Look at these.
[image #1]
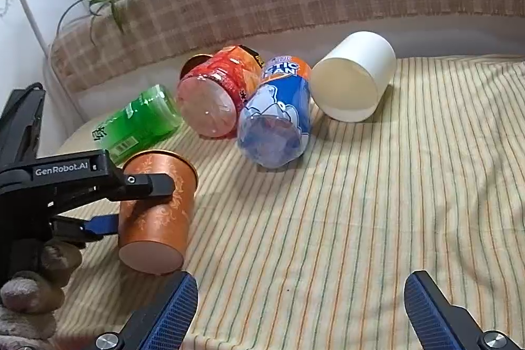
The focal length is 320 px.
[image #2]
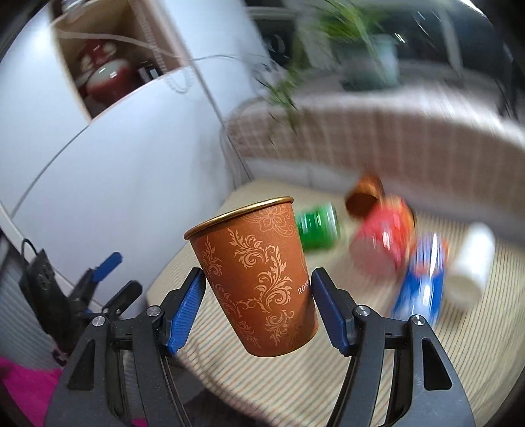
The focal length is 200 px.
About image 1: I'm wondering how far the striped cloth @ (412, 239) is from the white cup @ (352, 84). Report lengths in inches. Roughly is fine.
Around 6 inches.
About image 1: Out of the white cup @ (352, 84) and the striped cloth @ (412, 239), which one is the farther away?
The white cup sits farther back.
